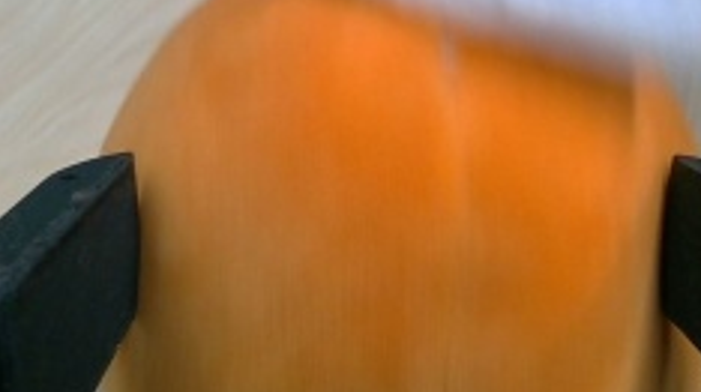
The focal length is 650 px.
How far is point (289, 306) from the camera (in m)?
0.088
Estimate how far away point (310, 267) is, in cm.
8.8
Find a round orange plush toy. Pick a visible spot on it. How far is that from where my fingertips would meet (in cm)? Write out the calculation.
Where the fingertips would meet: at (400, 181), depth ≈ 11.2 cm
Round orange plush toy: at (405, 345), depth ≈ 8.6 cm
Forward = object depth − fingertip depth = 8.6 − 11.2 = -2.6 cm
Right of the fingertips ≈ -0.2 cm
Down from the fingertips ≈ 2.0 cm
Total distance = √(forward² + right² + down²) = √((-2.6)² + (-0.2)² + 2.0²) = 3.3 cm
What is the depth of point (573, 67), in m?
0.084
